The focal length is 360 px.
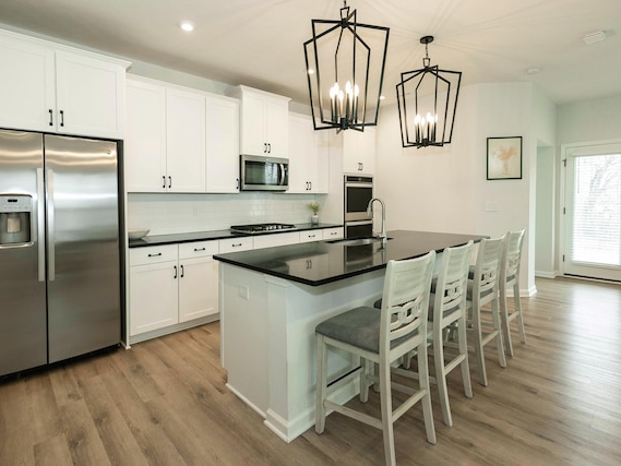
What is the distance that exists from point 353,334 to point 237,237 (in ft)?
7.65

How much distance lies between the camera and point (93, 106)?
9.43 ft

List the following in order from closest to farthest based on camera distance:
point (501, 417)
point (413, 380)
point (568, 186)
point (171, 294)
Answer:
point (501, 417), point (413, 380), point (171, 294), point (568, 186)

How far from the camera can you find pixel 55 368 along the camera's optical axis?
2.80 metres

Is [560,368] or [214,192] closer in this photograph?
[560,368]

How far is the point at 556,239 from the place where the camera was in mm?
6087

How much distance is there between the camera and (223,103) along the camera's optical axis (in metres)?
4.03

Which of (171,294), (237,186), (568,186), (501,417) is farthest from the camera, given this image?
(568,186)

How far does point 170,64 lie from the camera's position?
3836 millimetres

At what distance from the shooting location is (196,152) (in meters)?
3.85

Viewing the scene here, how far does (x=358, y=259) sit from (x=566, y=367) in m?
1.98

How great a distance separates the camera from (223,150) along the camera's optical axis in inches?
160

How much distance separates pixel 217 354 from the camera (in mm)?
3065

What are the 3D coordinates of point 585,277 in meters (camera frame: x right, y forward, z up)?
(4.38, 5.91, -0.71)

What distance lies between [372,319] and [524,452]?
1000mm

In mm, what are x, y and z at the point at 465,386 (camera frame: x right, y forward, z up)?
(1014, 2415, -1009)

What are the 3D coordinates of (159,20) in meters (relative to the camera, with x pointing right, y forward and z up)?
(-1.20, 2.87, 1.69)

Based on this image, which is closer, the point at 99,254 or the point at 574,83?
the point at 99,254

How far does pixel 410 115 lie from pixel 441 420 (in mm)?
4312

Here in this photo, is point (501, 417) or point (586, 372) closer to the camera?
point (501, 417)

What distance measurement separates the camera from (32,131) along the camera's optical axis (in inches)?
102

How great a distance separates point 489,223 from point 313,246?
299 centimetres

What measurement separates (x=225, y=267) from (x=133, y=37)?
2.32 metres
